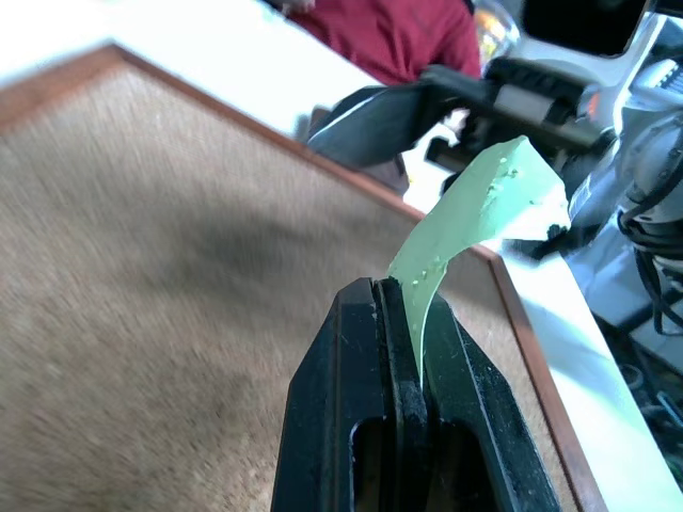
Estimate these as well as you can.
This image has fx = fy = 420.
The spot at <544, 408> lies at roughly 22.1cm from the camera.
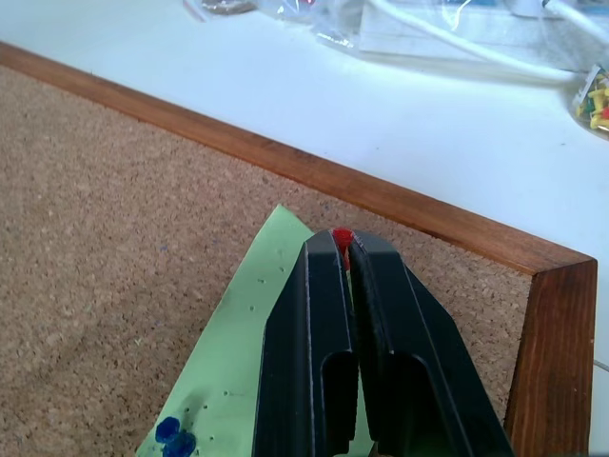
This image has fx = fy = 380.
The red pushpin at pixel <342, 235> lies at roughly 10.1cm from the camera.
